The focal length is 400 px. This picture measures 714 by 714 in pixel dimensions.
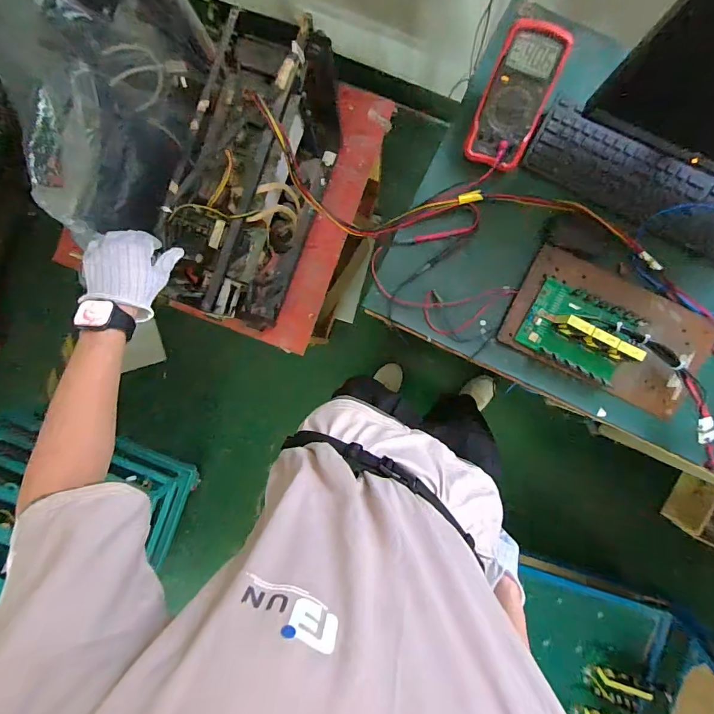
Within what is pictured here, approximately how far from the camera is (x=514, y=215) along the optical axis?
0.702 metres

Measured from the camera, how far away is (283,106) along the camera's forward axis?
59.8 cm

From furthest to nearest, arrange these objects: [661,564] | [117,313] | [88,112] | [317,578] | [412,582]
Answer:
[661,564] > [88,112] > [117,313] > [412,582] > [317,578]

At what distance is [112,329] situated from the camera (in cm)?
46.4

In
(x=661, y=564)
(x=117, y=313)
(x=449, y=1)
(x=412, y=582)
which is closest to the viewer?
(x=412, y=582)

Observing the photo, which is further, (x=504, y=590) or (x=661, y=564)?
(x=661, y=564)

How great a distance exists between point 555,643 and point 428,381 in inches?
37.71

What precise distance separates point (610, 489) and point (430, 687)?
57.70 inches

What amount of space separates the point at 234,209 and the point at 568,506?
1493 millimetres

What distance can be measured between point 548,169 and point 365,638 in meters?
0.770

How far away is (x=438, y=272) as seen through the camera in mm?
730

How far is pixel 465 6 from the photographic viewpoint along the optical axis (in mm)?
1067

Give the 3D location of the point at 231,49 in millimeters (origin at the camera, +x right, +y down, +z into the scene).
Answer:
(-202, -491, 618)

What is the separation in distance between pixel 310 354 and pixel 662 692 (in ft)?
5.188

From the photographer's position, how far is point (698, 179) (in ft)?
2.185

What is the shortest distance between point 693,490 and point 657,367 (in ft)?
1.885

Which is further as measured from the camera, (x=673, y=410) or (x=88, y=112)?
(x=673, y=410)

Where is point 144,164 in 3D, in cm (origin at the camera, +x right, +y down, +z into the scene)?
(-35.3, -31.9, 64.0)

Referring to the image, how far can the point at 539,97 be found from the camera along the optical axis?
64.1 centimetres

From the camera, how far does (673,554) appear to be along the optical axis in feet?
4.236

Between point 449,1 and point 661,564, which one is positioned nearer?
point 449,1

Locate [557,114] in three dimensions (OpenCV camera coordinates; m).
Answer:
(0.336, -0.408, 0.673)

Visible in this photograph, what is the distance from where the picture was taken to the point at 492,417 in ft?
5.289
